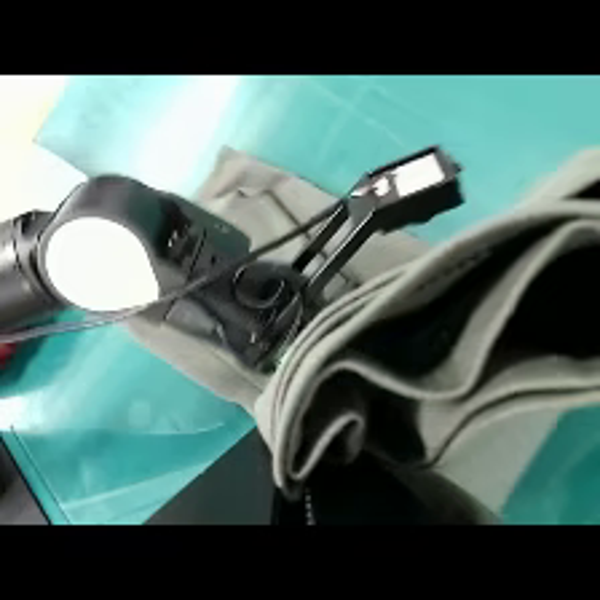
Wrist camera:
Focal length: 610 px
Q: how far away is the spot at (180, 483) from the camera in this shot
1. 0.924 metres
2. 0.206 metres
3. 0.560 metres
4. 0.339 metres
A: 3. 0.560 metres
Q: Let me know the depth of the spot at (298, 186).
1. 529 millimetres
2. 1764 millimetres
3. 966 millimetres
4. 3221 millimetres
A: 1. 529 millimetres
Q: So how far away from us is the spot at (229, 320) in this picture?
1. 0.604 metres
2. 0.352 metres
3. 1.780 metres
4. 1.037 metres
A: 2. 0.352 metres
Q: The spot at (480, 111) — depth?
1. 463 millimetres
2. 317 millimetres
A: 1. 463 millimetres
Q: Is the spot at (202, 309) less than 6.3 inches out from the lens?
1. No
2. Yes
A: 1. No
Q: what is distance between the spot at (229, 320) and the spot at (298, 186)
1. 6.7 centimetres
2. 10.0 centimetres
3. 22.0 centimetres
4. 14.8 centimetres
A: 3. 22.0 centimetres
